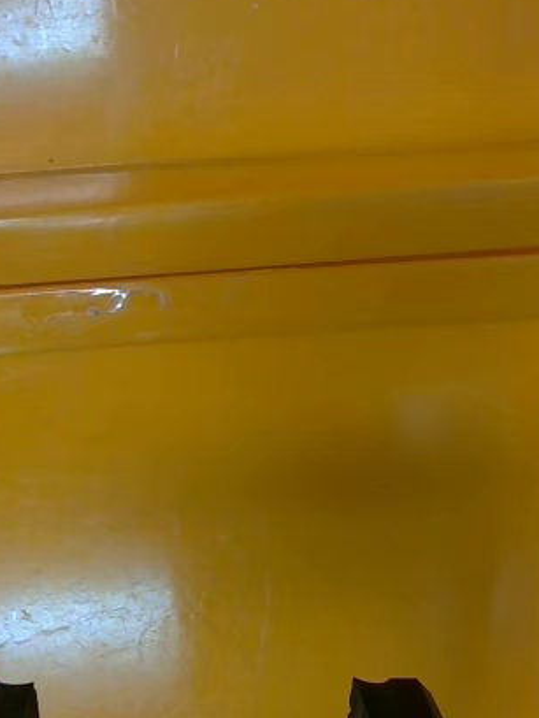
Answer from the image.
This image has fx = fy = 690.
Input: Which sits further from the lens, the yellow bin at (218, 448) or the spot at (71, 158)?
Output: the yellow bin at (218, 448)
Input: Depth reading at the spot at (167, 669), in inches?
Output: 10 inches
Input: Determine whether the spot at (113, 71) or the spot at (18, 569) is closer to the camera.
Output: the spot at (113, 71)
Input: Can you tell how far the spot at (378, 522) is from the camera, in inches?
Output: 10 inches
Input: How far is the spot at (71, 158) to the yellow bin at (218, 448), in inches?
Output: 4 inches
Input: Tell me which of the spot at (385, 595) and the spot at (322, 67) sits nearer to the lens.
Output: the spot at (322, 67)
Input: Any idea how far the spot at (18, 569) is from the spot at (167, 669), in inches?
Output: 3 inches
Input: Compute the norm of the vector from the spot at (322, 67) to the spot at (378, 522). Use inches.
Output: 6 inches
